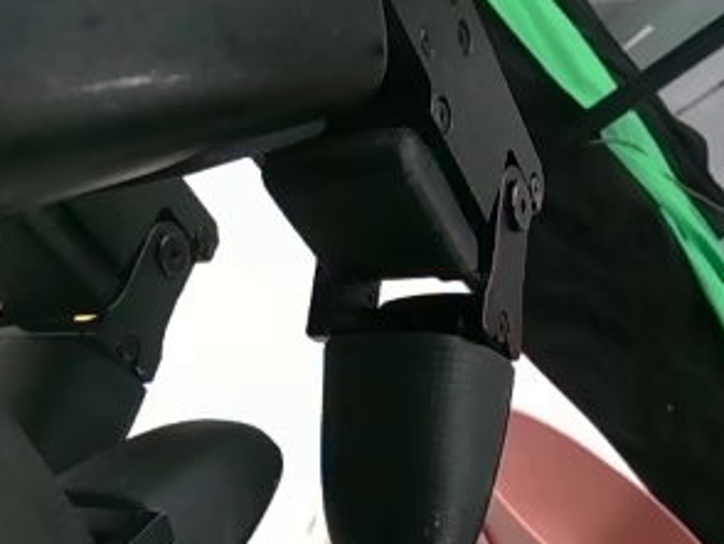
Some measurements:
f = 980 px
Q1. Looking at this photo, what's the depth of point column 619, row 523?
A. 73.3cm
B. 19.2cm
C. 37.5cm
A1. C

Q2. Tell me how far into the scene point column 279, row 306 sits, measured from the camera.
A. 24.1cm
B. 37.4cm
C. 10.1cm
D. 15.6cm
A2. B

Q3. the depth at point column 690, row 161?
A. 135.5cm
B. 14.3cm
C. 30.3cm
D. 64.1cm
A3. A

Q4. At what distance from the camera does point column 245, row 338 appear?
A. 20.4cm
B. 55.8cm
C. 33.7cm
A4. C

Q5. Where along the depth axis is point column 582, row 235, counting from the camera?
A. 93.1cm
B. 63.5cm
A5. A

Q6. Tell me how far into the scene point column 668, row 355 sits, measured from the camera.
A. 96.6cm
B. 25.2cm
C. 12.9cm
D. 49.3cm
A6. A

